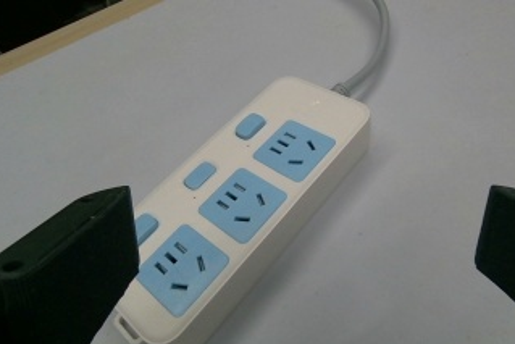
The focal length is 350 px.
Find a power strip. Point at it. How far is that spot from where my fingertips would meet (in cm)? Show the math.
Where the fingertips would meet: pixel (310, 217), depth ≈ 11.4 cm
Power strip: pixel (225, 213), depth ≈ 17.3 cm
Ahead = object depth − fingertip depth = 17.3 − 11.4 = 5.9 cm
Right of the fingertips ≈ -3.7 cm
Down from the fingertips ≈ 0.2 cm
Total distance = √(ahead² + right² + down²) = √(5.9² + (-3.7)² + 0.2²) = 7.0 cm
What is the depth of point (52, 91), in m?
0.31
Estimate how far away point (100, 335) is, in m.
0.18
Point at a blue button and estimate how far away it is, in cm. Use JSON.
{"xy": [249, 126], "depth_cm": 20.1}
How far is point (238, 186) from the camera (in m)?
0.18
